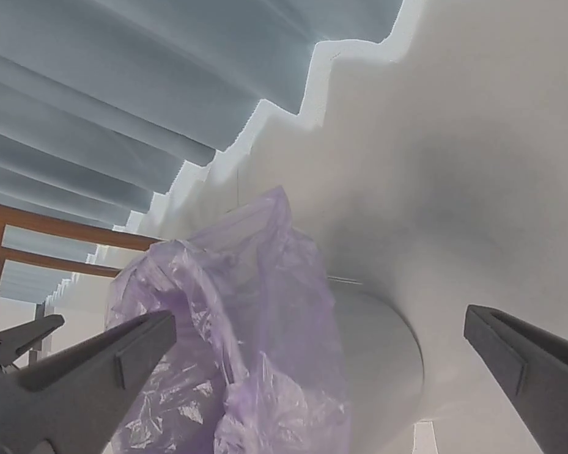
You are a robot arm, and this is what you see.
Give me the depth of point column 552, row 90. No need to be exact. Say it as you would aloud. Twenty-four centimetres.
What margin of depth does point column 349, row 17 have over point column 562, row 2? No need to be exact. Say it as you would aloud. Fifteen centimetres.
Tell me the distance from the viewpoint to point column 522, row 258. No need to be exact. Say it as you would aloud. Twenty-five centimetres.
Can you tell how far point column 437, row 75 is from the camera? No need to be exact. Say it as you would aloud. Thirty-five centimetres.
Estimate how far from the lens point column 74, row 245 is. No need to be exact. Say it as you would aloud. One hundred twelve centimetres.
